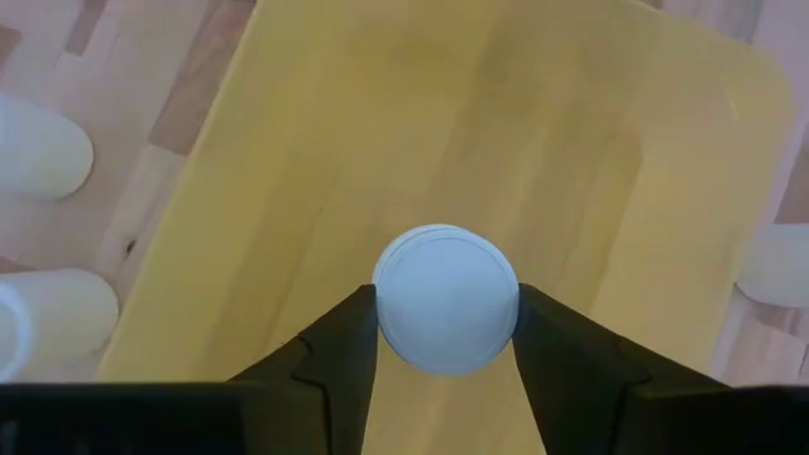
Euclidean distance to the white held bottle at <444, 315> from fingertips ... 0.9 cm.
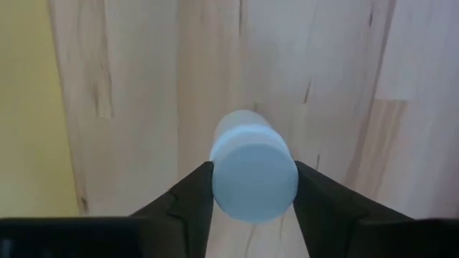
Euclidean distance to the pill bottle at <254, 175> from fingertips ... 1.6 cm.
